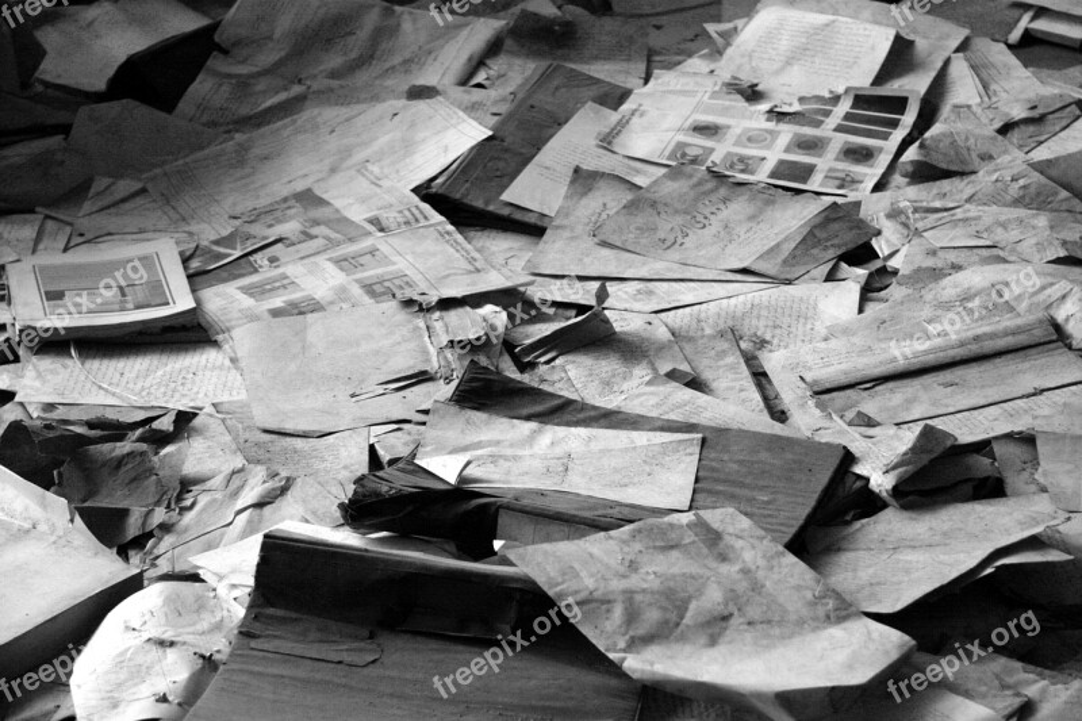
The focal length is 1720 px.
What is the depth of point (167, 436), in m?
1.587
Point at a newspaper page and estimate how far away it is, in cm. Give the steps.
Location: (349, 257)
Edge pixels: (195, 295), (522, 279)
Size in the image = √((522 − 195)² + (295 − 279)²) = 327 px
Real size ≈ 34.9 cm
Distance = focal length × real size / size in the image = 1720 × 34.9 / 327 = 183.6 cm
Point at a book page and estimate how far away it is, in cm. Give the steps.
Location: (130, 375)
Edge pixels: (25, 375), (238, 375)
Size in the image = 238 − 25 = 213 px
Real size ≈ 20.9 cm
Distance = focal length × real size / size in the image = 1720 × 20.9 / 213 = 168.8 cm
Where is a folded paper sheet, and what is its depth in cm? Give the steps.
Location: (716, 614)
Edge pixels: (513, 549), (894, 663)
Size in the image = √((894 − 513)² + (663 − 549)²) = 398 px
Real size ≈ 28.4 cm
Distance = focal length × real size / size in the image = 1720 × 28.4 / 398 = 122.7 cm
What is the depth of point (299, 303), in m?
1.767
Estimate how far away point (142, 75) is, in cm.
220.4
